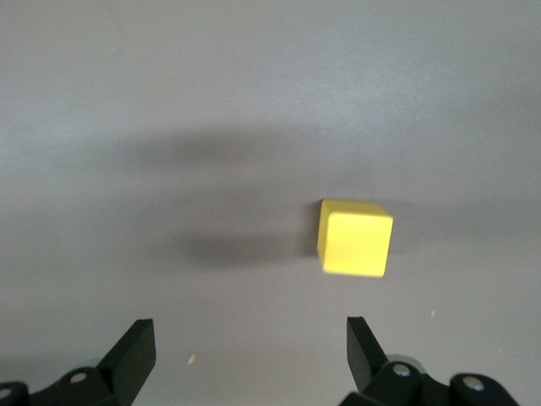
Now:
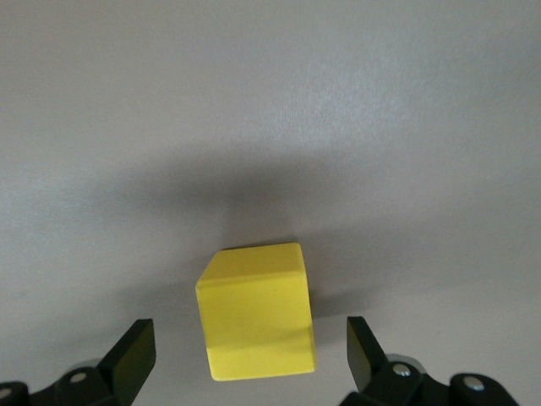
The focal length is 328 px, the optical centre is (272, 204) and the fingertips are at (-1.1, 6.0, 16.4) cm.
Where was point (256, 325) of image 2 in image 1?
[359, 242]
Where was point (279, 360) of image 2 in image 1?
[366, 265]
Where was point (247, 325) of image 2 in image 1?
[354, 241]
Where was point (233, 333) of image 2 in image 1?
[345, 245]
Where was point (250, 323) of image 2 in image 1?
[356, 240]
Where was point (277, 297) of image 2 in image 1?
[375, 227]
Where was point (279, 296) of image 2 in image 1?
[376, 227]
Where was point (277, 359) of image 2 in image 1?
[365, 264]
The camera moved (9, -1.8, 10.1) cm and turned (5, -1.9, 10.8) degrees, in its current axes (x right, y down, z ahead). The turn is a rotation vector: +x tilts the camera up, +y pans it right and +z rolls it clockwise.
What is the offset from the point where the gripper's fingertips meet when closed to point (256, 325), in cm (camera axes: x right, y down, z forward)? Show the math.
Match in image 1: (359, 242)
Lens distortion: small
Corrected for the turn = (359, 242) rotated by (-5, 1.9, -10.8) degrees = (380, 253)
Shift in x = 380 - 256 = 124 px
Pixels from centre = 380 - 272 = 108 px
Depth = (focal length · move right - pixels from centre · move ahead) / shift = (328 · 9 - 108 · 10.1) / 124 = (2952 - 1090.8) / 124 = 1861.2 / 124 = 15.0 cm
Right of the camera = (x - centre x) · depth / focal length = (256 - 272) · 15.0 / 328 = -0.7 cm
Down from the camera = (y - centre y) · depth / focal length = (325 - 204) · 15.0 / 328 = 5.5 cm
From the fingertips = (right, down, depth) - fingertips = (-0.7, 5.5, 15.0) - (-1.1, 6.0, 16.4) = (0.4, -0.5, -1.4) cm
Between the fingers? yes
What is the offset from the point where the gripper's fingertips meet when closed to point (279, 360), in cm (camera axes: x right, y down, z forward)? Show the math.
Match in image 1: (366, 265)
Lens distortion: small
Corrected for the turn = (366, 265) rotated by (-5, 1.9, -10.8) degrees = (392, 275)
Shift in x = 392 - 279 = 113 px
Pixels from centre = 392 - 272 = 120 px
Depth = (focal length · move right - pixels from centre · move ahead) / shift = (328 · 9 - 120 · 10.1) / 113 = (2952 - 1212) / 113 = 1740 / 113 = 15.4 cm
Right of the camera = (x - centre x) · depth / focal length = (279 - 272) · 15.4 / 328 = 0.3 cm
Down from the camera = (y - centre y) · depth / focal length = (360 - 204) · 15.4 / 328 = 7.3 cm
From the fingertips = (right, down, depth) - fingertips = (0.3, 7.3, 15.4) - (-1.1, 6.0, 16.4) = (1.4, 1.3, -1.0) cm
Between the fingers? maybe
